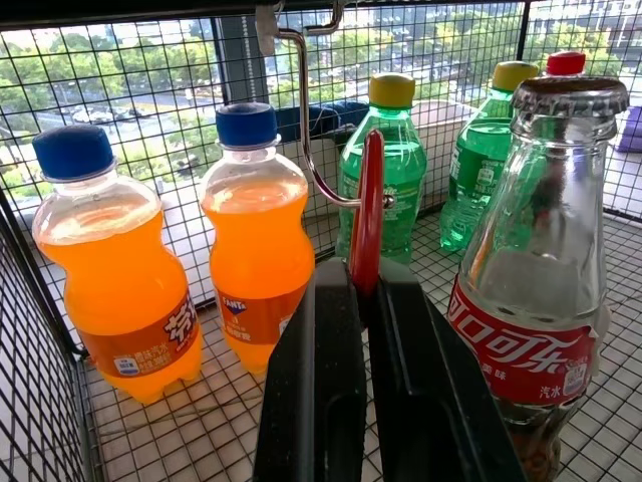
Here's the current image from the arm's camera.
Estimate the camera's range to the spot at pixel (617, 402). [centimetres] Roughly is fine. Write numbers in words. twenty-two centimetres
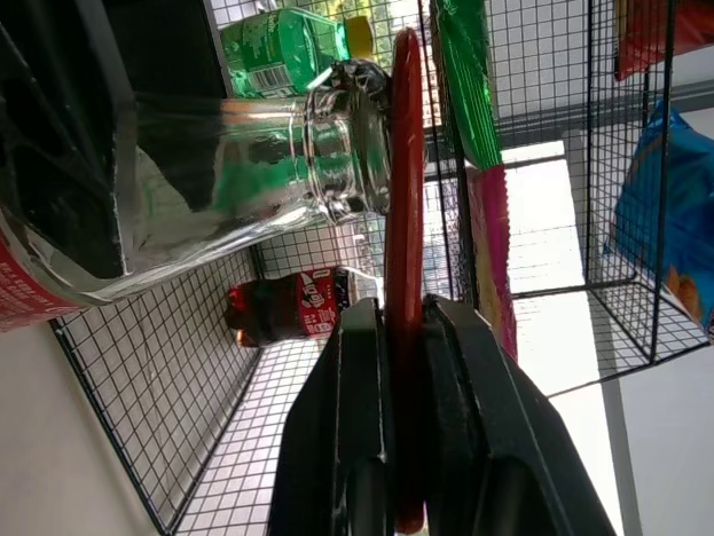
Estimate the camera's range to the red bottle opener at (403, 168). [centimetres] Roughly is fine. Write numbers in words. eight centimetres
